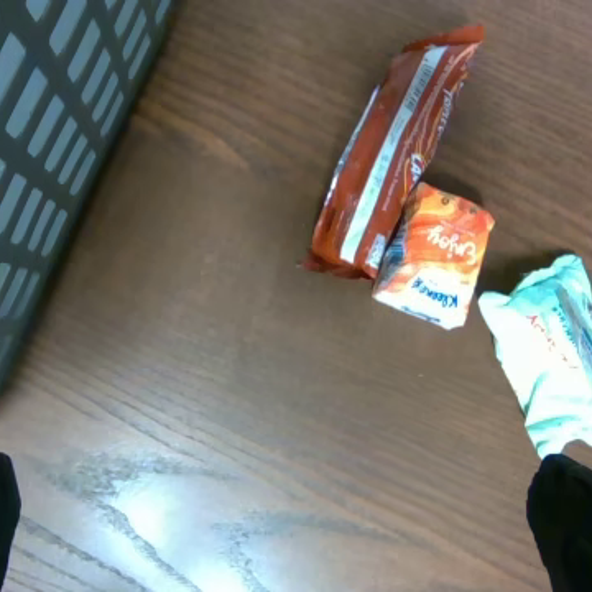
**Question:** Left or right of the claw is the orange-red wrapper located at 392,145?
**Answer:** Right, no doubt.

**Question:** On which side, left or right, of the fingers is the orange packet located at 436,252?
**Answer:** From what I can see, right.

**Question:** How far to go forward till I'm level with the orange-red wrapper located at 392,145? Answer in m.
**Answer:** 0.249 metres.

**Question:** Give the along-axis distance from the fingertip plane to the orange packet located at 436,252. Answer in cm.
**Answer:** Something like 21.5 centimetres.

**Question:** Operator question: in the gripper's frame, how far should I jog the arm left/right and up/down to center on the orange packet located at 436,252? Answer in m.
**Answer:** Move 0.095 metres to the right and 0.039 metres down.

